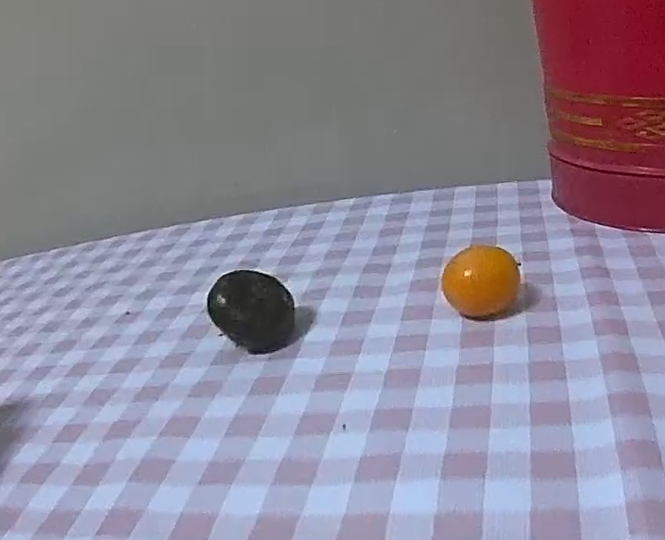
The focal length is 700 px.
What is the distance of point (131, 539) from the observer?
0.216 metres

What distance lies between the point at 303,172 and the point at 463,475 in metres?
0.378

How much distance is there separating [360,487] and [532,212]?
26.0 centimetres

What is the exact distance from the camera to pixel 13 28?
1.851 ft

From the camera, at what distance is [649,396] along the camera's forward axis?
0.760ft

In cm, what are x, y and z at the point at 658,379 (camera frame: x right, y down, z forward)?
(12.2, 3.6, 24.1)

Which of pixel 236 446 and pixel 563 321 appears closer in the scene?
pixel 236 446

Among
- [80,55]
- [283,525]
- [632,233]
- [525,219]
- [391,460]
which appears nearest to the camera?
[283,525]

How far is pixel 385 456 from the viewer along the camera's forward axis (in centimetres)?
23.3

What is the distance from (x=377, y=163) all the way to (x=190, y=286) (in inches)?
7.54

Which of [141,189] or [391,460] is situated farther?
[141,189]

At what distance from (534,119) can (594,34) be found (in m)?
0.146

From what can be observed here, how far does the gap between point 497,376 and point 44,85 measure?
0.493 meters

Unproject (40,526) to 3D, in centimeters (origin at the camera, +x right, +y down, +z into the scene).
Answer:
(-10.9, 9.0, 23.2)

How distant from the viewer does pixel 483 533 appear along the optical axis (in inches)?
7.41

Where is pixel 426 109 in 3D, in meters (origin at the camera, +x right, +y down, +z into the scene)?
(0.069, -0.122, 0.516)

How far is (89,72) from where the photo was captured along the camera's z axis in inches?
22.28

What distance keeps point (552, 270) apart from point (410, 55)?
231mm

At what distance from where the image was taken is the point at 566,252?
0.362m

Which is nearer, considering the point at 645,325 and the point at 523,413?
the point at 523,413

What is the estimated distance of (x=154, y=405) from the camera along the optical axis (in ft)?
0.980

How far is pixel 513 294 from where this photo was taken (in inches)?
12.00

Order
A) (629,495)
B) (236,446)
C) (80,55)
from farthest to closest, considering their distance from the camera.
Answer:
(80,55) > (236,446) > (629,495)
